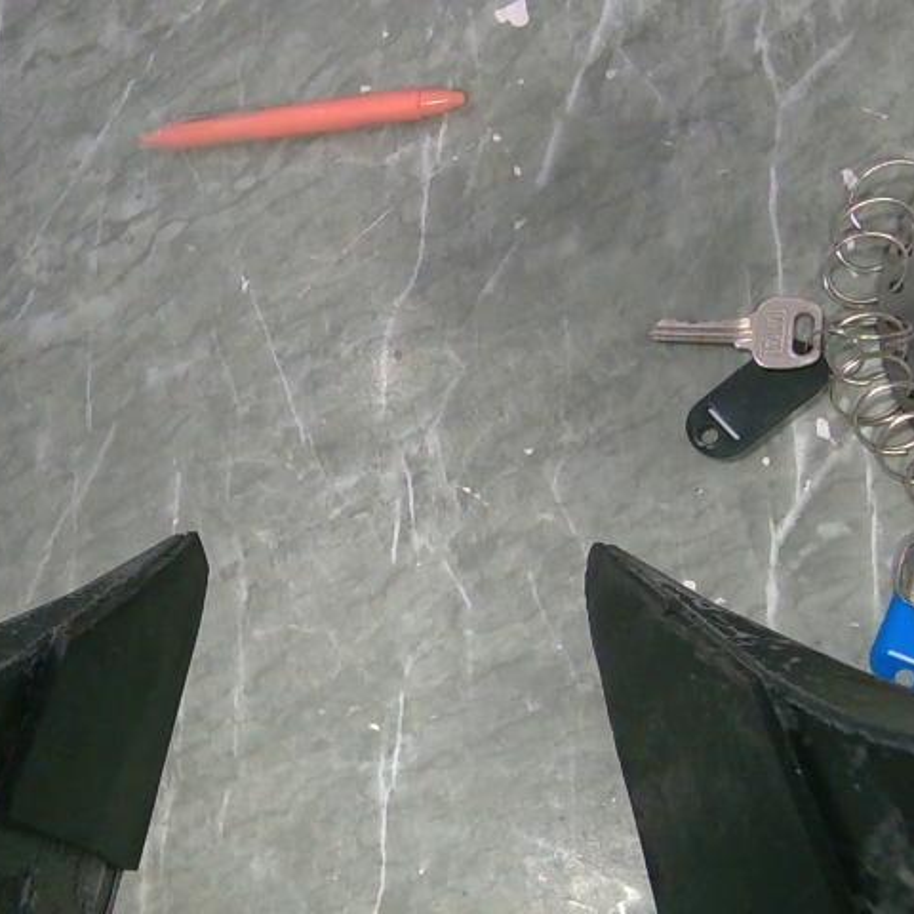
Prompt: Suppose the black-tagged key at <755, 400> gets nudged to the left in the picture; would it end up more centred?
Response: yes

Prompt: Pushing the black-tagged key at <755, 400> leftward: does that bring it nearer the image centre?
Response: yes

